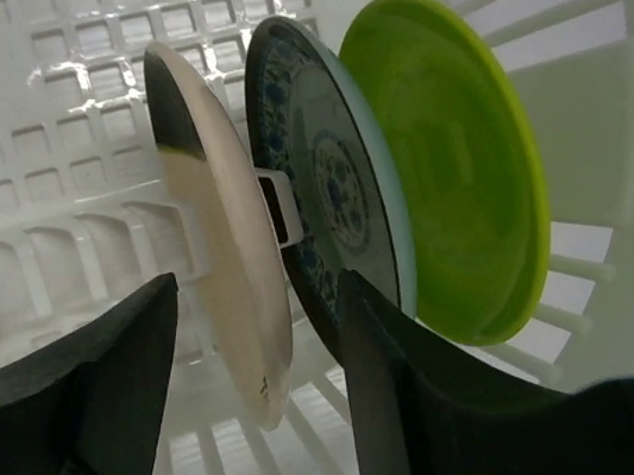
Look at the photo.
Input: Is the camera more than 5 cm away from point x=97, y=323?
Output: Yes
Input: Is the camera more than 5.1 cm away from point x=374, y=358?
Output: Yes
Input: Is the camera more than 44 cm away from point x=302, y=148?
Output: No
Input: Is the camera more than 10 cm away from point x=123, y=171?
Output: Yes
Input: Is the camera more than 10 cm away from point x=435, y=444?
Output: No
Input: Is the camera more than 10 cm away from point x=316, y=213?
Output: Yes
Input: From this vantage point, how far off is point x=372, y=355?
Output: 10.2 cm
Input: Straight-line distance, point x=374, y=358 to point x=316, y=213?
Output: 15.6 cm
